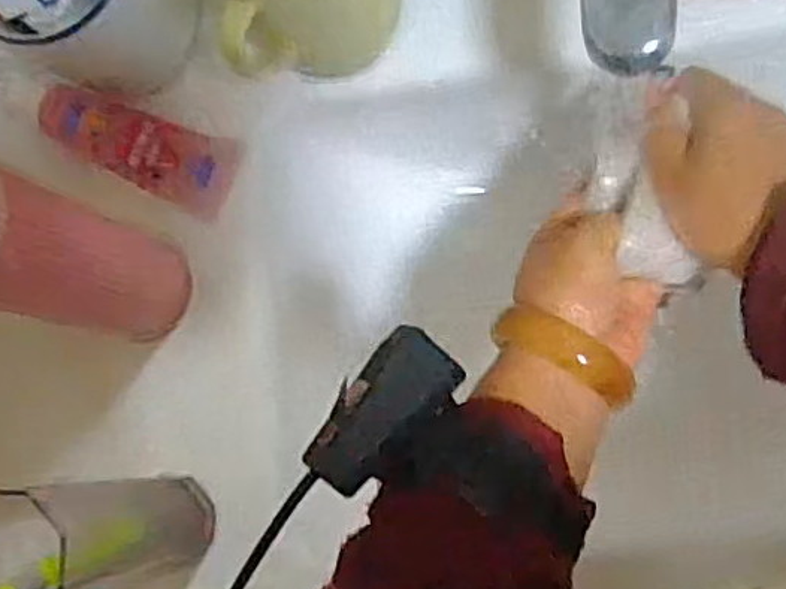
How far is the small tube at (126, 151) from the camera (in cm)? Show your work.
Opposite edges: (37, 110), (233, 184)
Actual span ≈ 12.0 cm
Apparent span = √((233 - 37)² + (184 - 110)²) = 210 px
Focal length ≈ 880 px
Depth = focal length × actual span / apparent span = 880 × 12.0 / 210 = 50.3 cm
